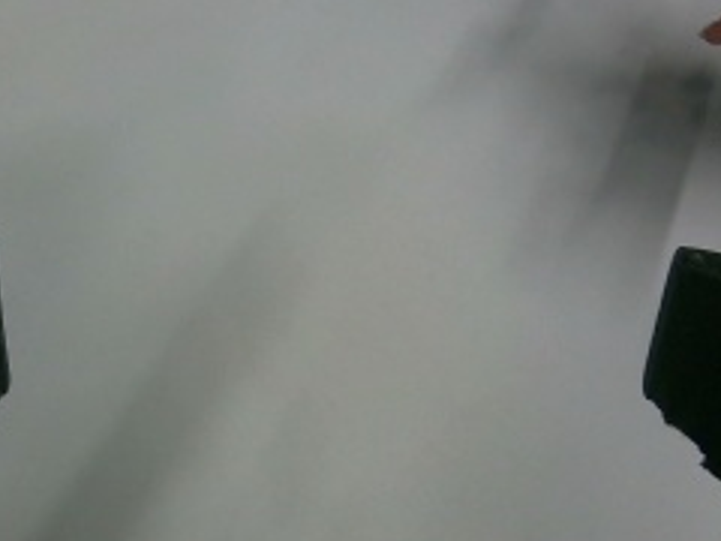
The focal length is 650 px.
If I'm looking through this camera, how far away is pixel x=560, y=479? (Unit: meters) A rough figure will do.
0.27 m.

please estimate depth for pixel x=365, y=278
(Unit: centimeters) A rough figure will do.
28 cm.

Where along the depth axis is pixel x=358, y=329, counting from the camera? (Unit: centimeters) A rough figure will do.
27 cm.

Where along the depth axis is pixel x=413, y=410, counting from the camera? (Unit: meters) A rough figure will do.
0.26 m.

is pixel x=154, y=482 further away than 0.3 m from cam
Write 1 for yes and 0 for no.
0

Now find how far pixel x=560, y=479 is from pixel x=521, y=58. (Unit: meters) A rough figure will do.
0.21 m.

